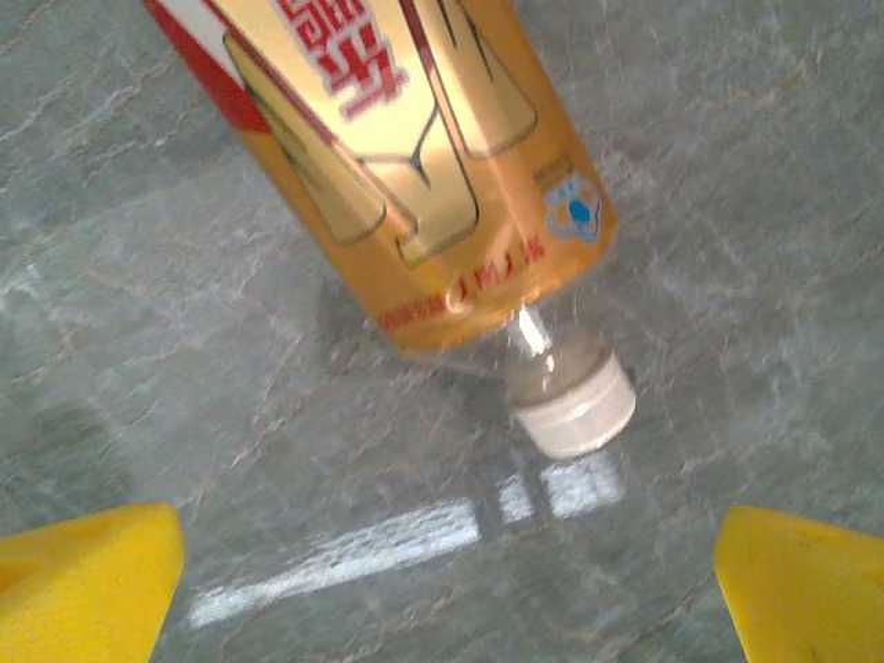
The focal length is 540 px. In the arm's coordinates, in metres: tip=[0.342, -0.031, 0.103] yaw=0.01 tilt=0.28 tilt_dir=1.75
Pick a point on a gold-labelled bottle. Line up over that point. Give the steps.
Gold-labelled bottle: pixel (415, 180)
Going straight down, the gripper lands at: (461, 387)
Error right in the image ≈ -0.007 m
Error up in the image ≈ 0.060 m
Image right, in the arm's axes = (cos(yaw), sin(yaw)) = (cos(0.01), sin(0.01)) = (1.000, 0.010)
Image up, in the arm's axes = (-sin(yaw), cos(yaw)) = (-0.010, 1.000)
Move = error right * image right + error up * image up = -0.007 * (1.000, 0.010) + 0.060 * (-0.010, 1.000) = (-0.008, 0.060) m
New position = tip + move = (0.342, -0.031) + (-0.008, 0.060) = (0.334, 0.029) m
Distance to move = sqrt((-0.008)^2 + 0.060^2) = 0.061 m
Lined up already (within 0.02 m)? 0.061 >= 0.02, so no
